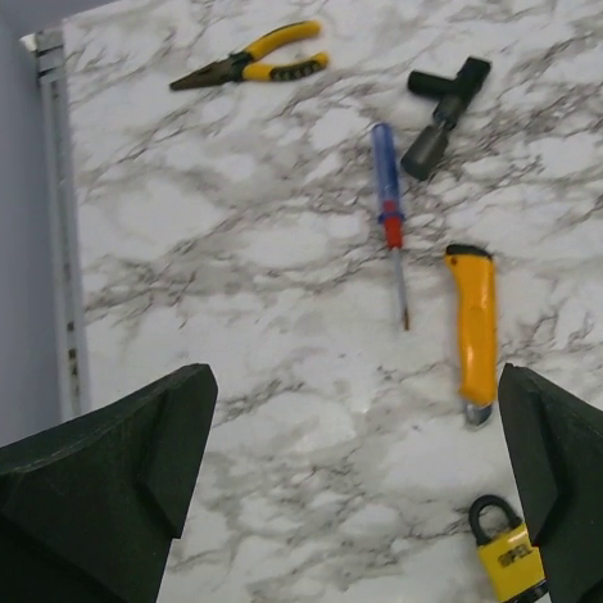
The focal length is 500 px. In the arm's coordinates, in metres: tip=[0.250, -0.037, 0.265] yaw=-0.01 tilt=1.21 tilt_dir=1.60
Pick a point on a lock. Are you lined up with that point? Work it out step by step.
Lock: pixel (512, 563)
Spot straight below the gripper: (405, 444)
Gap right in the picture ~ 0.070 m
Gap up in the picture ~ -0.079 m
Picture right, in the arm's axes = (cos(yaw), sin(yaw)) = (cos(-0.01), sin(-0.01)) = (1.000, -0.010)
Picture up, in the arm's axes = (-sin(yaw), cos(yaw)) = (0.010, 1.000)
Move = gap right * picture right + gap up * picture up = 0.070 * (1.000, -0.010) + (-0.079) * (0.010, 1.000) = (0.069, -0.080) m
Target = tip + move = (0.250, -0.037) + (0.069, -0.080) = (0.319, -0.117) m
Distance to move = sqrt(0.069**2 + (-0.080)**2) = 0.106 m
Lined up (within 0.02 m)? 0.106 >= 0.02, so no
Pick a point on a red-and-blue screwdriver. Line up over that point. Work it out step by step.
Red-and-blue screwdriver: pixel (384, 157)
Spot straight below the gripper: (405, 444)
Gap right in the picture ~ -0.012 m
Gap up in the picture ~ 0.242 m
Picture right, in the arm's axes = (cos(yaw), sin(yaw)) = (cos(-0.01), sin(-0.01)) = (1.000, -0.010)
Picture up, in the arm's axes = (-sin(yaw), cos(yaw)) = (0.010, 1.000)
Move = gap right * picture right + gap up * picture up = -0.012 * (1.000, -0.010) + 0.242 * (0.010, 1.000) = (-0.010, 0.242) m
Target = tip + move = (0.250, -0.037) + (-0.010, 0.242) = (0.240, 0.205) m
Distance to move = sqrt((-0.010)**2 + 0.242**2) = 0.242 m
Lined up to begin with (within 0.02 m)? 0.242 >= 0.02, so no
